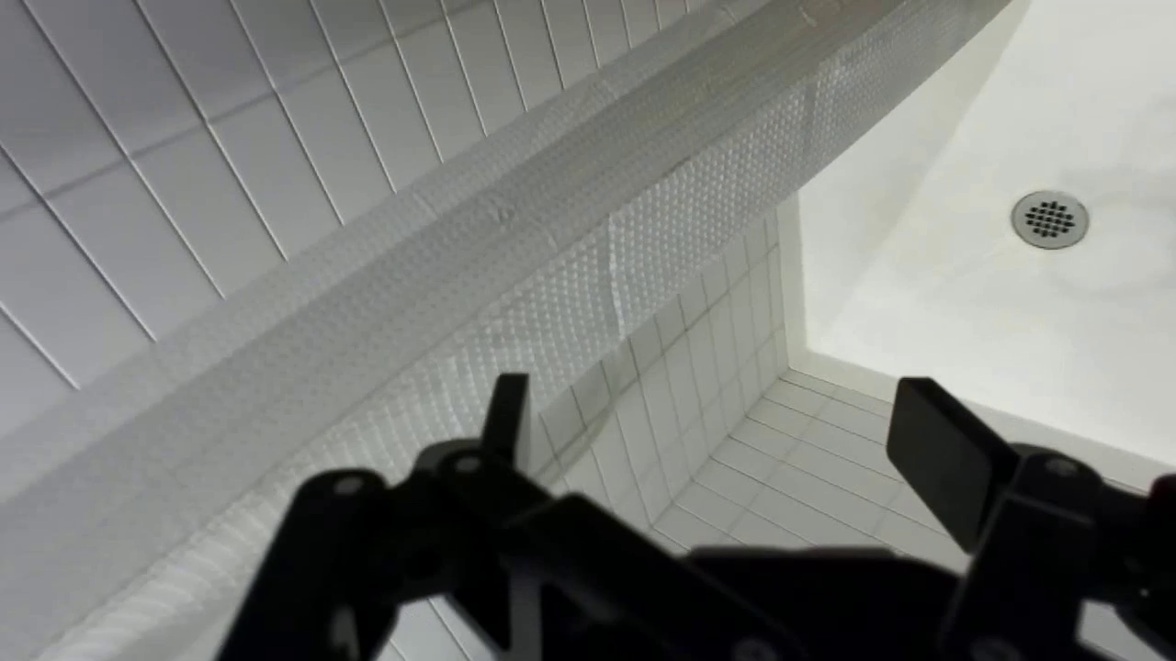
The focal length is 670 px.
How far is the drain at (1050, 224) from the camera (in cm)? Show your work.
Physical size ≈ 10.6 cm
Edges: (1050, 191), (1050, 249)
Size in pixels = 249 − 191 = 58 px
Distance = focal length × physical size / size in pixels = 670 × 10.6 / 58 = 122.4 cm
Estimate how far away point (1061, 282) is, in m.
1.224
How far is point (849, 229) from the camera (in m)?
1.462
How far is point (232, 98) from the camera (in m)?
0.643
